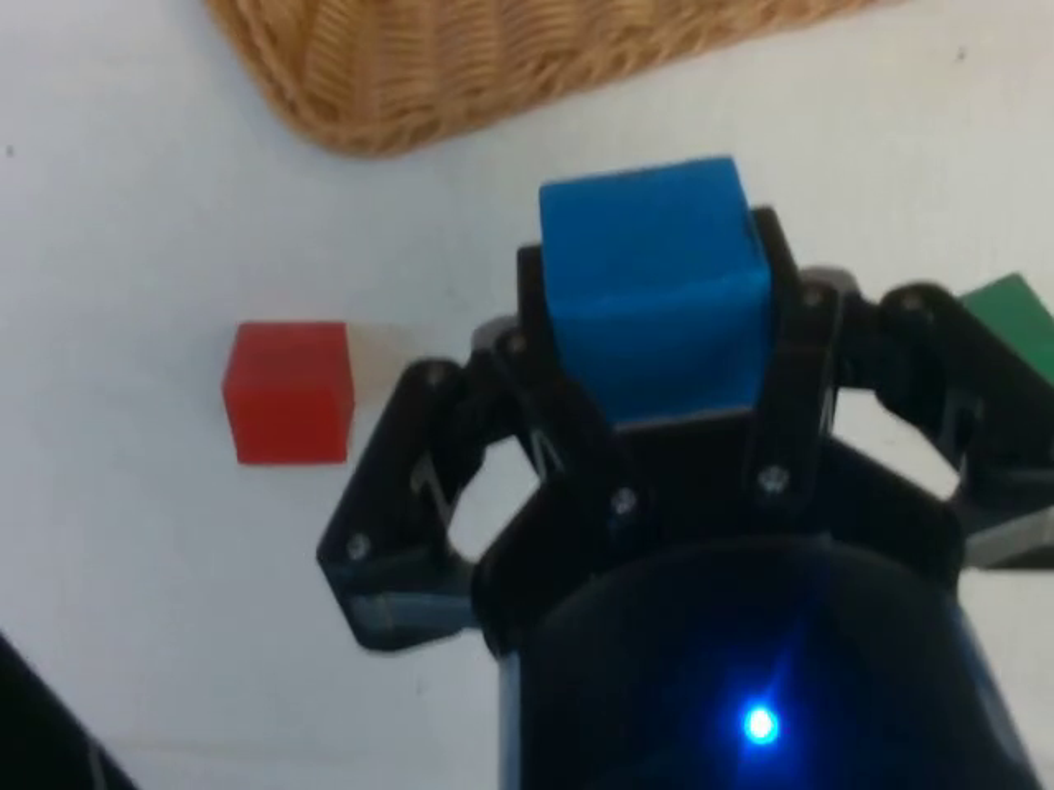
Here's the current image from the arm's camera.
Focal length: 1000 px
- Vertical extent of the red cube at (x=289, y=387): 5.4 cm
